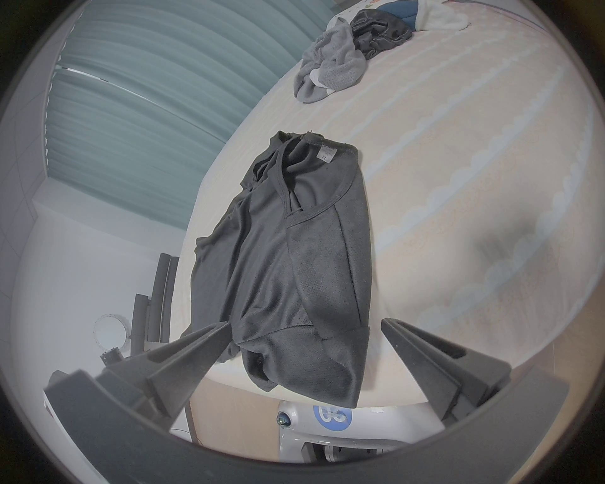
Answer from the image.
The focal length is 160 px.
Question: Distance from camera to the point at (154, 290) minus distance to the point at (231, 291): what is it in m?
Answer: It's 1.34 m farther away.

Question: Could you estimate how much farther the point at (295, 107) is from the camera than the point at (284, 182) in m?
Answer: Looks like 0.14 m.

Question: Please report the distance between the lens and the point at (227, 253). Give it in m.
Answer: Estimated at 0.33 m.

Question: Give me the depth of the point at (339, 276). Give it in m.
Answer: That's 0.13 m.

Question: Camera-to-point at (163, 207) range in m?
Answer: Its depth is about 1.81 m.

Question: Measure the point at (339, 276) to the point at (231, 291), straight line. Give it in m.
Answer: Just about 0.22 m.

